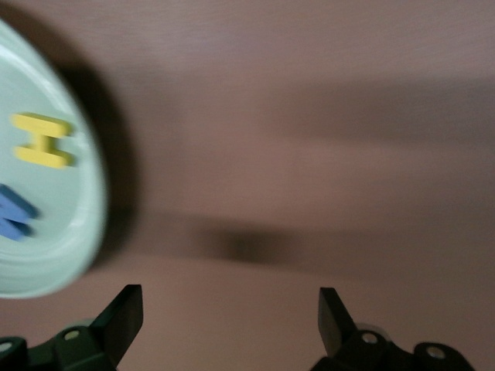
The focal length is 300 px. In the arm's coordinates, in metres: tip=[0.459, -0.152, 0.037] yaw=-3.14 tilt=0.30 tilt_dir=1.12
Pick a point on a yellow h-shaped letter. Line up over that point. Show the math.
Yellow h-shaped letter: at (44, 140)
Where the gripper would land: (242, 258)
Error right in the picture ≈ -0.118 m
Error up in the picture ≈ 0.082 m
Picture right, in the arm's axes = (cos(yaw), sin(yaw)) = (cos(-3.14), sin(-3.14)) = (-1.000, -0.002)
Picture up, in the arm's axes = (-sin(yaw), cos(yaw)) = (0.002, -1.000)
Move = error right · picture right + error up · picture up = -0.118 · (-1.000, -0.002) + 0.082 · (0.002, -1.000) = (0.118, -0.082) m
Goal = tip + move = (0.459, -0.152) + (0.118, -0.082) = (0.577, -0.234) m
Length of the move = √(0.118² + (-0.082)²) = 0.144 m
Lined up before the move (within 0.02 m)? 0.144 ≥ 0.02, so no
